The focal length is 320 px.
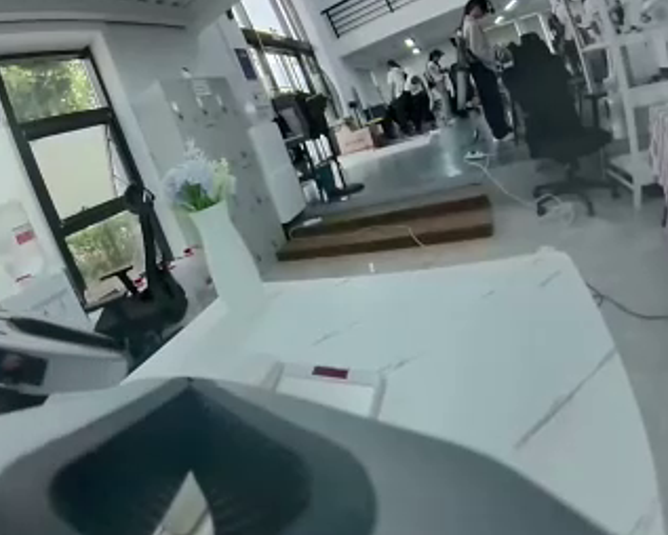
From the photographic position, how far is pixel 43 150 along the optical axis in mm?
1646

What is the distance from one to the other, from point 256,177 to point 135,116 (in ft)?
4.052

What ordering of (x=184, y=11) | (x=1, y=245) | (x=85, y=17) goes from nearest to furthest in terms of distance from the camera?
(x=1, y=245) → (x=85, y=17) → (x=184, y=11)

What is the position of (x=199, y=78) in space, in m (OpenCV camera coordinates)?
(-1.039, -1.616, 2.243)

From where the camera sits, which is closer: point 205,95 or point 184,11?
point 205,95

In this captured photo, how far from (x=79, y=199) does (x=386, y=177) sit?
326.2 centimetres

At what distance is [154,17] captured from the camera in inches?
87.41

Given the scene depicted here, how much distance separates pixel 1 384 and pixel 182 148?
7.837 feet

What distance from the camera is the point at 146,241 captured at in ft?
5.014

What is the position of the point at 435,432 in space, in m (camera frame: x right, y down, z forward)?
(0.109, 0.164, 0.327)

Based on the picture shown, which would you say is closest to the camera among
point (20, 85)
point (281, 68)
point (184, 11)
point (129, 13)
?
point (20, 85)

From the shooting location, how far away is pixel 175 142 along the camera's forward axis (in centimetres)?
208.9

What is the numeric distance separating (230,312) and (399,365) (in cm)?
37.2

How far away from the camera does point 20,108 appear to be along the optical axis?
141.2 cm

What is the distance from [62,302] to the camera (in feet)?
4.353

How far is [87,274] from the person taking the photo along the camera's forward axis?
2017 mm

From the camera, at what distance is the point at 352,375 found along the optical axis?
1.092 ft

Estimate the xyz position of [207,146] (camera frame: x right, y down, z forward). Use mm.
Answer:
(-962, -977, 2285)

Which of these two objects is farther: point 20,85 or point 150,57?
point 150,57

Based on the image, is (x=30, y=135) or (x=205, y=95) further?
(x=205, y=95)

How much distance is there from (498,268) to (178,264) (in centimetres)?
227.7

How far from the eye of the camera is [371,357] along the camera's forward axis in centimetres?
45.5

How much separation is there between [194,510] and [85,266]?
255.0 centimetres
